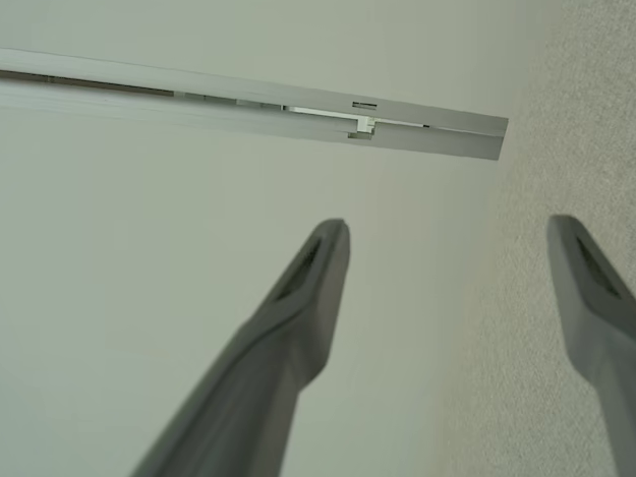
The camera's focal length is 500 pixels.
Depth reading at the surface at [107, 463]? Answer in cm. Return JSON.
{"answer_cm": 123.9}

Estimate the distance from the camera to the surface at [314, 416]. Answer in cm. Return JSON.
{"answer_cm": 111.5}

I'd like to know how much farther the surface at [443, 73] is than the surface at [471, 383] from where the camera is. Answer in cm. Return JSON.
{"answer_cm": 24.7}

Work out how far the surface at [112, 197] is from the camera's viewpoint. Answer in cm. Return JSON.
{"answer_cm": 86.5}

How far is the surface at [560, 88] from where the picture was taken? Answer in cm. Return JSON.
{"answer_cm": 28.9}

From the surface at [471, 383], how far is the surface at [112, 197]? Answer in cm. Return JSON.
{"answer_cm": 65.0}

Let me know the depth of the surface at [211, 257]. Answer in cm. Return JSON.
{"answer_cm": 91.2}

